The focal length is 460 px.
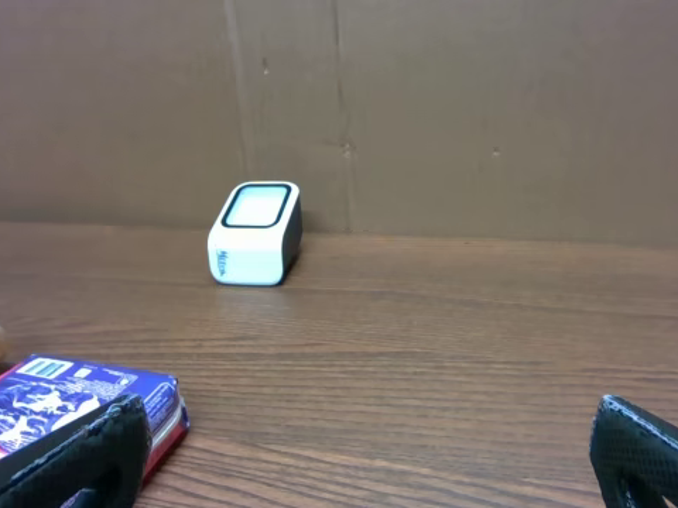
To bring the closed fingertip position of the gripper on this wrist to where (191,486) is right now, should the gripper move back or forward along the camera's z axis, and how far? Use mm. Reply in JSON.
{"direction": "forward", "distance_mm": 207}

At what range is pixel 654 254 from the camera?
21.01 inches

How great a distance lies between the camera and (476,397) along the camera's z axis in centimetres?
35.0

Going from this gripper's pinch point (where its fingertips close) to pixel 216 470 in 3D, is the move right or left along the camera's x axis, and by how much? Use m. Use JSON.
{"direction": "left", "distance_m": 0.087}

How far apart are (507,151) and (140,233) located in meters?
0.55

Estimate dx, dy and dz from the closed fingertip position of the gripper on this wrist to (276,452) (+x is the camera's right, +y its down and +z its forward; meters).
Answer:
(-0.049, 0.103, 0.225)

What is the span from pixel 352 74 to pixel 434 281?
11.00 inches

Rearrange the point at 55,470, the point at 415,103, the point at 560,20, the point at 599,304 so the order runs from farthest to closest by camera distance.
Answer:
the point at 415,103 → the point at 560,20 → the point at 599,304 → the point at 55,470

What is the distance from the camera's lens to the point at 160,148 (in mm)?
695

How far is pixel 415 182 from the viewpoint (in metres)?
0.61

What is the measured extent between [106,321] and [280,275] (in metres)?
0.19

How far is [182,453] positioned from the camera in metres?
0.33

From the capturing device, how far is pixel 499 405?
1.115 ft

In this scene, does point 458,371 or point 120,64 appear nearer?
point 458,371

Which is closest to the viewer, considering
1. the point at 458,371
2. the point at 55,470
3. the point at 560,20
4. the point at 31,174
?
the point at 55,470

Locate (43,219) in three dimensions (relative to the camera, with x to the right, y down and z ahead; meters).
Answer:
(-0.509, -0.060, 0.818)

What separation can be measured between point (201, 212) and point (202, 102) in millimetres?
167

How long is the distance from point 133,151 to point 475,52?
20.15 inches

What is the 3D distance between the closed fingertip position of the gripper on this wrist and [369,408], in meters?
0.27

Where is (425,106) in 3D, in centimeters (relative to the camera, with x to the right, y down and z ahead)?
(10.9, -18.4, 56.6)

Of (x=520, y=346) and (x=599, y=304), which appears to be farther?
(x=599, y=304)

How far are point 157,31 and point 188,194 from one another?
22.6 centimetres

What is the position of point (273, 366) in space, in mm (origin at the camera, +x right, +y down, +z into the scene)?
(-57, 98, 406)

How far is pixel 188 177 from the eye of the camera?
70.4 cm

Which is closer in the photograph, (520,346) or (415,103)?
(520,346)

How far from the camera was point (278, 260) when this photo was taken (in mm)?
522

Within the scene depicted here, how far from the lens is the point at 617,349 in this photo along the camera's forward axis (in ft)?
1.26
